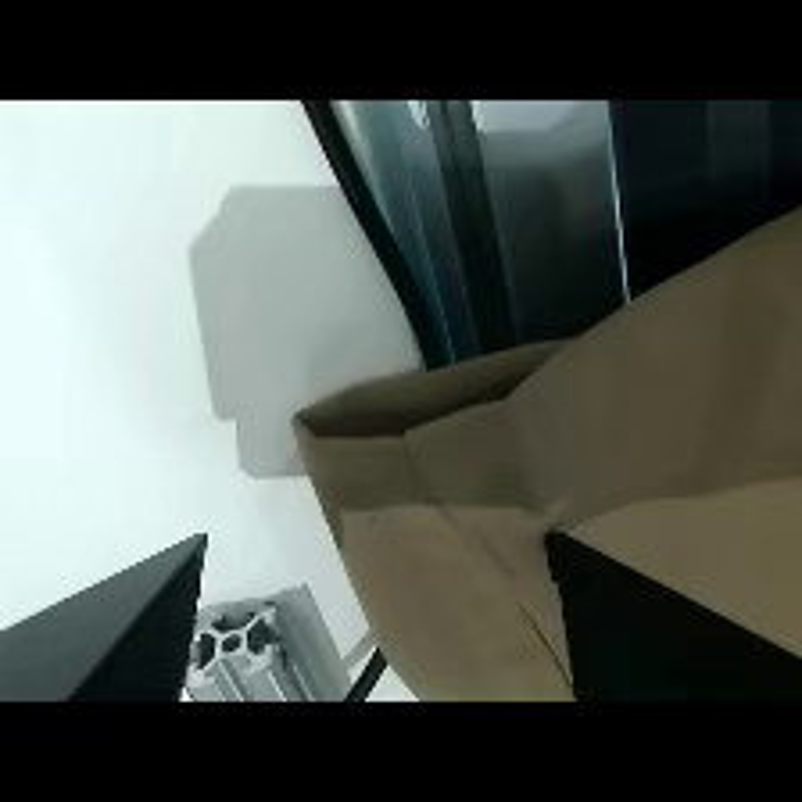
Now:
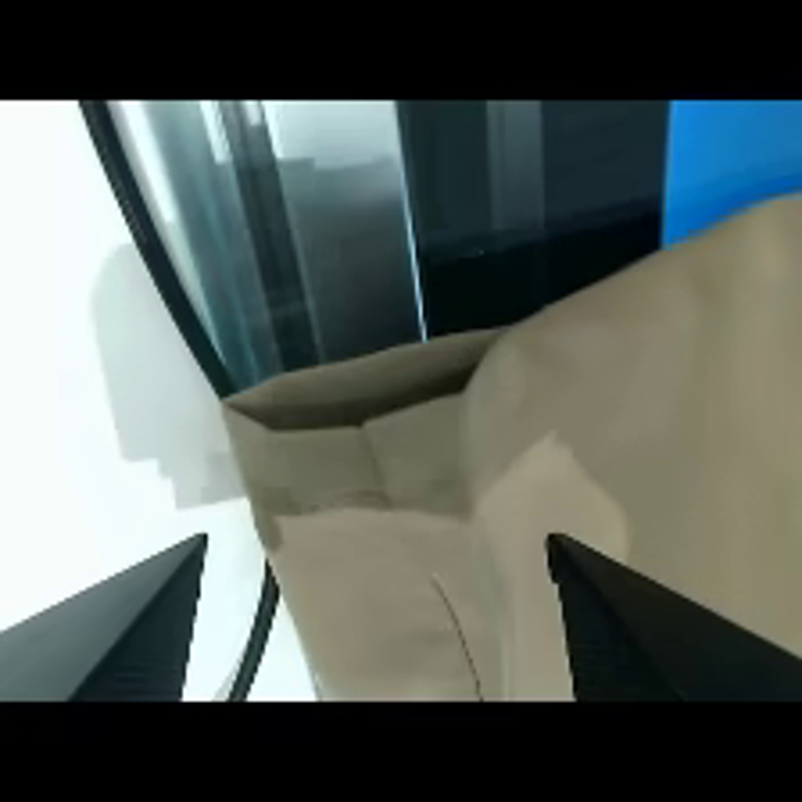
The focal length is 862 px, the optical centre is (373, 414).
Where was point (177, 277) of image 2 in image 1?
[341, 139]
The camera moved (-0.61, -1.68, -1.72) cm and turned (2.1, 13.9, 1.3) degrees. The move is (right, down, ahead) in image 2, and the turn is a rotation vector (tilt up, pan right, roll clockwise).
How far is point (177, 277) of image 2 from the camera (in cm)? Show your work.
Match in image 1: (341, 139)
Lens distortion: small
With the camera's turn undone = (341, 139) rotated by (-2.1, -13.9, -1.3) degrees = (121, 166)
Disparity in y = 166 − 277 = -111 px
Pixels from centre = 166 − 414 = -248 px
Depth = (focal length × move down − pixels from centre × move ahead) / disparity = (862 × (-1.68) − (-248) × (-1.72)) / (-111) = (-1448.16 − 426.56) / (-111) = -1874.72 / (-111) = 16.9 cm
